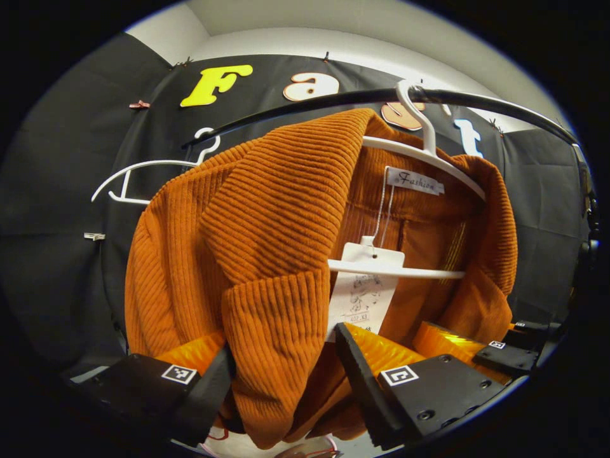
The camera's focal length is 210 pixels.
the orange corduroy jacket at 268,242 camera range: 89 mm.
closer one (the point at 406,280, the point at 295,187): The point at 295,187.
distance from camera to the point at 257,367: 75 mm.
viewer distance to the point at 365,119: 107 mm.
